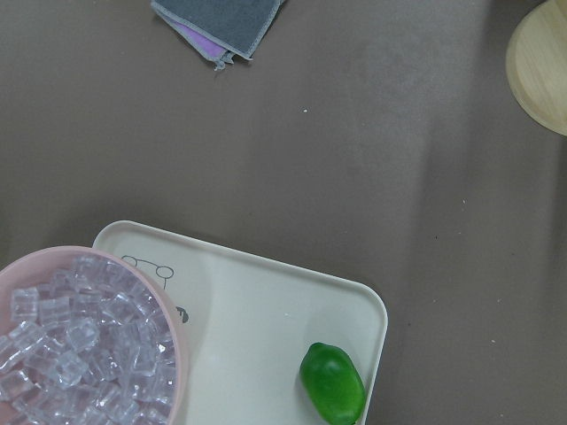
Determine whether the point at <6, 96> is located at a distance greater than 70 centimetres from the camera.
No
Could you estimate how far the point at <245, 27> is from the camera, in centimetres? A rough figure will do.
45 centimetres
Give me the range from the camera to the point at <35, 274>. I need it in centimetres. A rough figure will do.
37 centimetres
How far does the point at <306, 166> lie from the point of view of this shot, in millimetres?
421 millimetres
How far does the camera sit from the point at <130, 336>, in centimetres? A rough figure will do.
35 centimetres
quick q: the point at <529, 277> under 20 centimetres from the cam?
No
